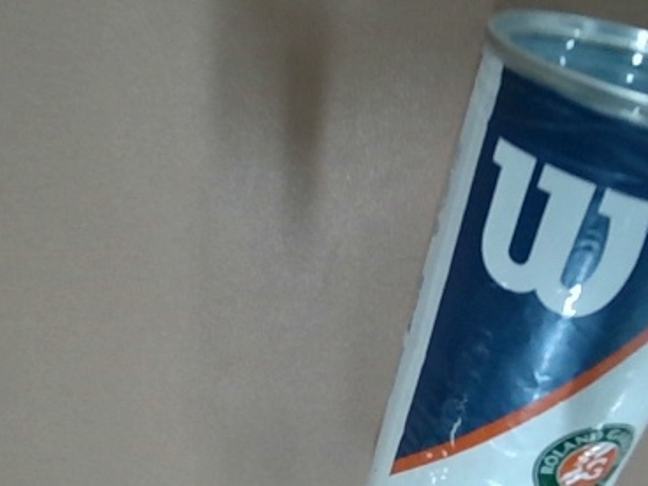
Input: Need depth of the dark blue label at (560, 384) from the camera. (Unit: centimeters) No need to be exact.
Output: 15 centimeters
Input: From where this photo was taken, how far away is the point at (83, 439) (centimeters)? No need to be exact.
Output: 29 centimeters
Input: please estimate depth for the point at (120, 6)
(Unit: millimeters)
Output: 201 millimeters
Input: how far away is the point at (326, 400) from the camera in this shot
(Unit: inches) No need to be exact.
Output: 10 inches
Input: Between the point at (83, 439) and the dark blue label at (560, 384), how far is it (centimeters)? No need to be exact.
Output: 21 centimeters
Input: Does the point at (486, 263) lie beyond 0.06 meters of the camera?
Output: yes
